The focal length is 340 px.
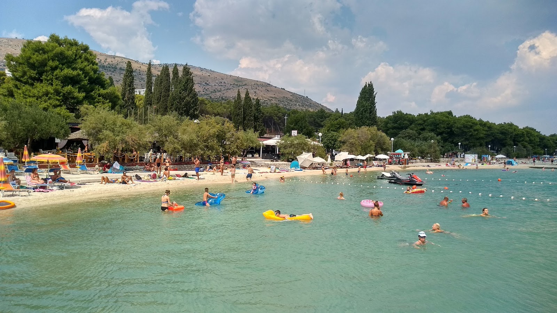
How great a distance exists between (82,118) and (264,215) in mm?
22065

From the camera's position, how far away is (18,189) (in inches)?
699

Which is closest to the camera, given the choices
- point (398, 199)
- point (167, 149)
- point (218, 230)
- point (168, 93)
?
point (218, 230)

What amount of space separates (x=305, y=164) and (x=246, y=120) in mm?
16906

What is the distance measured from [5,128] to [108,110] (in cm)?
1162

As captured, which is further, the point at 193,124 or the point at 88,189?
the point at 193,124

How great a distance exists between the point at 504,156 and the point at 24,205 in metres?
79.5

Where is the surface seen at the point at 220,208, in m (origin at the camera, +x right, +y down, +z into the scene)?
(-3.14, 2.78, 18.27)

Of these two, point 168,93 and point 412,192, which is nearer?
point 412,192

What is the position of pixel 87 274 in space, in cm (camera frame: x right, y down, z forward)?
(-525, 324, 932)

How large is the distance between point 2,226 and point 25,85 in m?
27.8

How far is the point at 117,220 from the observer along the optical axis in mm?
14953

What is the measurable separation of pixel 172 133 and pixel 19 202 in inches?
621

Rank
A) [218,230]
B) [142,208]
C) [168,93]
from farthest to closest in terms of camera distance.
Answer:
[168,93] → [142,208] → [218,230]

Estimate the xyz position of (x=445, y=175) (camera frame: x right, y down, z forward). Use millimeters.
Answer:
(20792, 2407, 42312)

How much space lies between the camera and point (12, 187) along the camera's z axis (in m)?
17.2

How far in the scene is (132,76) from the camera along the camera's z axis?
4675 centimetres

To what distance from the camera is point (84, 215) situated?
15.6 metres

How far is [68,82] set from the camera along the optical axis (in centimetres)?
3581

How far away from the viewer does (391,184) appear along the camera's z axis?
30.9m

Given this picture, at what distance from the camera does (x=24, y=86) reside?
34.0 meters

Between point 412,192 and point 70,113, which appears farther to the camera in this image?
point 70,113

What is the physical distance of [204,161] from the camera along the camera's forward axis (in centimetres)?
3509
